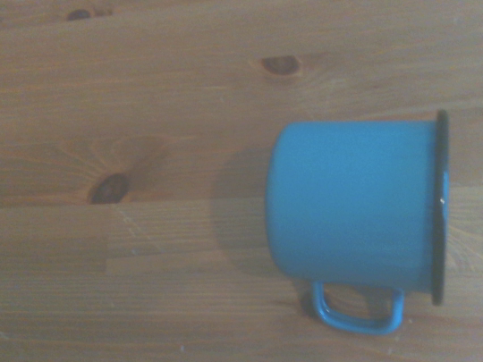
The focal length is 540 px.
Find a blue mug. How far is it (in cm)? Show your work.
Pixel: (358, 189)
Edges: (267, 224), (446, 222)
Apparent span = sqrt((446 - 267)^2 + (224 - 222)^2) = 179 px
Real span: about 7.8 cm
Distance = focal length * real span / apparent span = 540 * 7.8 / 179 = 23.5 cm
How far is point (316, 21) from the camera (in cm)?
35.4
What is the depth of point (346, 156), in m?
0.24
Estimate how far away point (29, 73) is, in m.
0.40
